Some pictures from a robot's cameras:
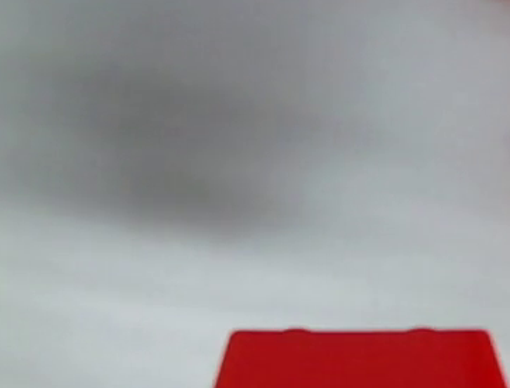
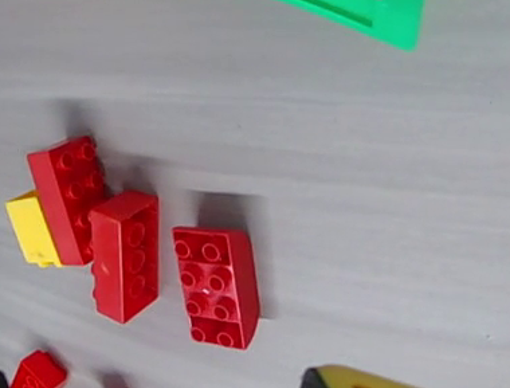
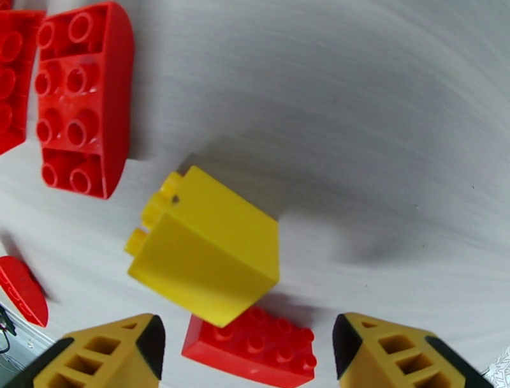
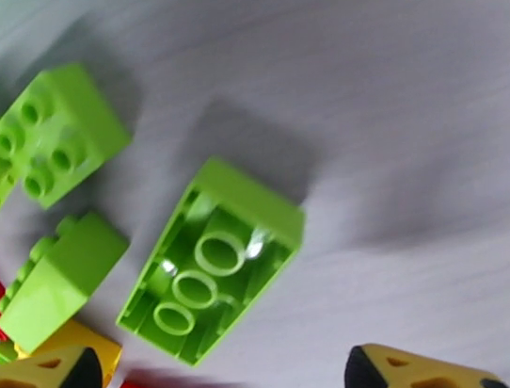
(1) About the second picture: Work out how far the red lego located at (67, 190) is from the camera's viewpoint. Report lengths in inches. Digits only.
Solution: 11.0
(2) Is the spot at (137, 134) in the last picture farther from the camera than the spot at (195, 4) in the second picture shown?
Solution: No
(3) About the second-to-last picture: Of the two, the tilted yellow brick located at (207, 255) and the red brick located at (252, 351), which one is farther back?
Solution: red brick
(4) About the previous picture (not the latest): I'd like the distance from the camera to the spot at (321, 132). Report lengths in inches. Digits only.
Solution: 3.3
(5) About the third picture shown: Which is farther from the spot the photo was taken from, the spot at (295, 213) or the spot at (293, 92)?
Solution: spot at (295, 213)
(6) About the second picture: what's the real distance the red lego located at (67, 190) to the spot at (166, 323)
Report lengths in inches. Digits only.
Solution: 3.9
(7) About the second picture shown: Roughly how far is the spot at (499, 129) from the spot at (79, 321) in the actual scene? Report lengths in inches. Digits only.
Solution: 11.2
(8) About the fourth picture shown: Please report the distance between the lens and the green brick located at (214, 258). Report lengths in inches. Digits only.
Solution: 4.1
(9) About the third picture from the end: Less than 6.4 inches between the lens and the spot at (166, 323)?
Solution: No
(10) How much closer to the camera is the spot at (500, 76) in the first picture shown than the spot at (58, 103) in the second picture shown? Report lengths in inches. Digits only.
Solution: 5.7
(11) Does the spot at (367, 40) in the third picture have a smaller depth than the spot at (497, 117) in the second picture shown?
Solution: Yes
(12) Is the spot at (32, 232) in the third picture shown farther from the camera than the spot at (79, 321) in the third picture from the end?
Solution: No
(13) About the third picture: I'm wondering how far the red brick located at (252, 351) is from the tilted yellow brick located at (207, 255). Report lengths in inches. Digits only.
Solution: 2.4
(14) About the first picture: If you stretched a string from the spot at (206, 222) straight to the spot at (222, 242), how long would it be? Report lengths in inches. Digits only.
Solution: 0.3
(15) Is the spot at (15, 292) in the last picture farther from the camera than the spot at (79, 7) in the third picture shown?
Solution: Yes
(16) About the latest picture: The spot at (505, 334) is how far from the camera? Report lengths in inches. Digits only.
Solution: 4.9
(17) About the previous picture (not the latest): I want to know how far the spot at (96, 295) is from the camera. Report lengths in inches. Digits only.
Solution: 5.3
